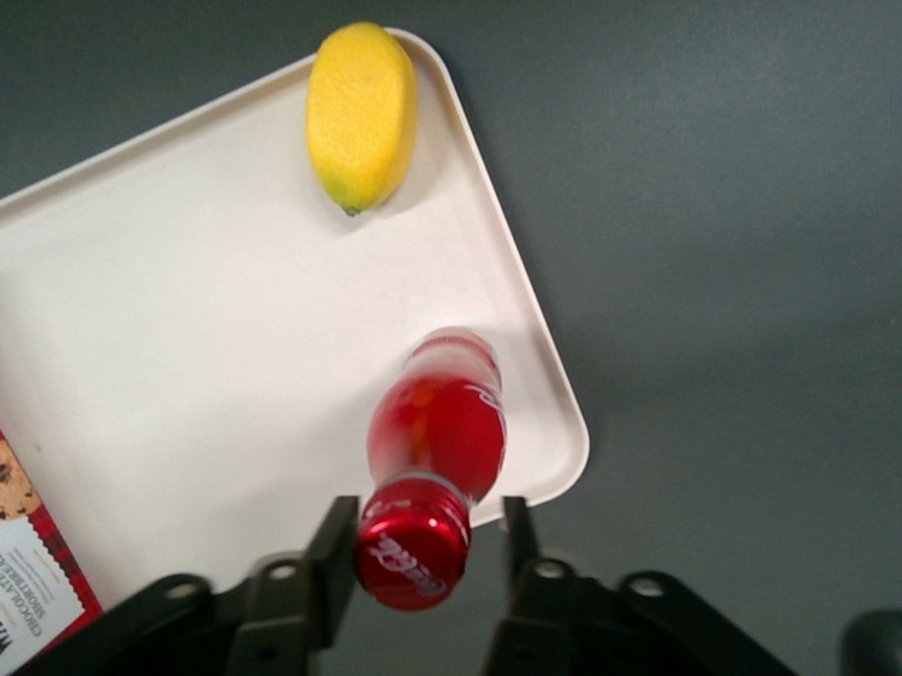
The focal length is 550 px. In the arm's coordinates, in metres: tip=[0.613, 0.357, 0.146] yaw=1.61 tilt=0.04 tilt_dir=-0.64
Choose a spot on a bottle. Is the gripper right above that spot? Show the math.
Bottle: at (439, 424)
Where the gripper would land: (423, 525)
Gap right in the picture ≈ 0.004 m
Gap up in the picture ≈ 0.022 m
Picture right, in the arm's axes = (cos(yaw), sin(yaw)) = (cos(1.61), sin(1.61)) = (-0.039, 0.999)
Picture up, in the arm's axes = (-sin(yaw), cos(yaw)) = (-0.999, -0.039)
Move = gap right × picture right + gap up × picture up = 0.004 × (-0.039, 0.999) + 0.022 × (-0.999, -0.039) = (-0.022, 0.003) m
Goal = tip + move = (0.613, 0.357) + (-0.022, 0.003) = (0.591, 0.360) m
Distance to move = √((-0.022)² + 0.003²) = 0.022 m
Lined up (within 0.02 m)? 0.022 ≥ 0.02, so no
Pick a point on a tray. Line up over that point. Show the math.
Tray: at (213, 354)
Where the gripper would land: (423, 525)
Gap right in the picture ≈ -0.133 m
Gap up in the picture ≈ 0.022 m
Picture right, in the arm's axes = (cos(yaw), sin(yaw)) = (cos(1.61), sin(1.61)) = (-0.039, 0.999)
Picture up, in the arm's axes = (-sin(yaw), cos(yaw)) = (-0.999, -0.039)
Move = gap right × picture right + gap up × picture up = -0.133 × (-0.039, 0.999) + 0.022 × (-0.999, -0.039) = (-0.017, -0.134) m
Goal = tip + move = (0.613, 0.357) + (-0.017, -0.134) = (0.596, 0.223) m
Distance to move = √((-0.017)² + (-0.134)²) = 0.135 m
Lined up already (within 0.02 m)? 0.135 ≥ 0.02, so no
